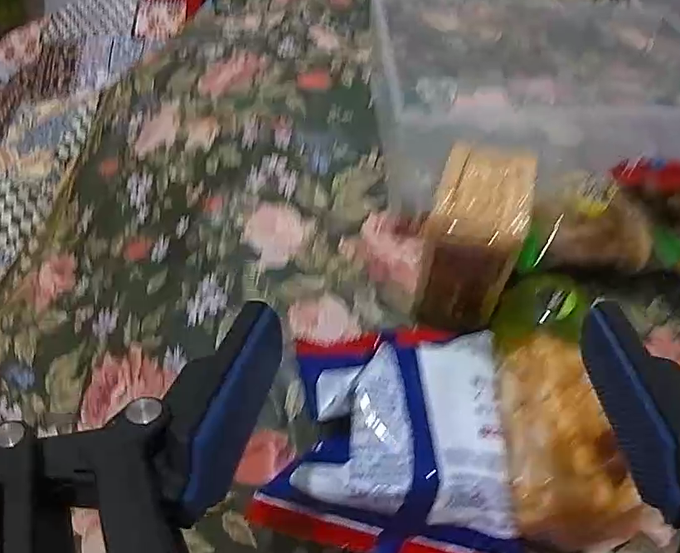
Question: how far past the spot at pixel [415, 541] is the spot at pixel [61, 144], depth-wise
(Unit: cm)
Answer: 46.3

Question: how far past the spot at pixel [573, 419] is the spot at pixel [597, 62], depth-wise
(Unit: cm)
Answer: 19.8

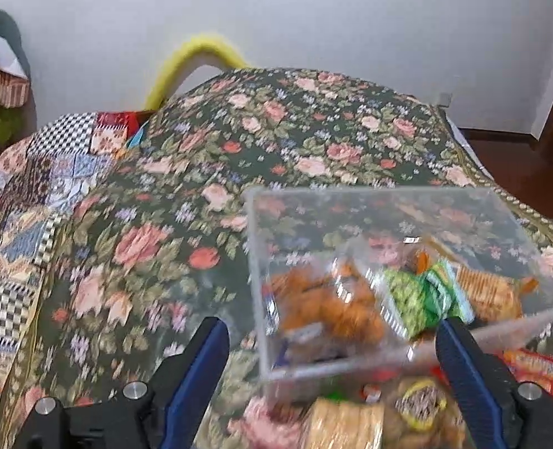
Question: how far past the spot at pixel [84, 223] is the spot at pixel [419, 85], depth-wise
(Unit: cm)
Answer: 119.7

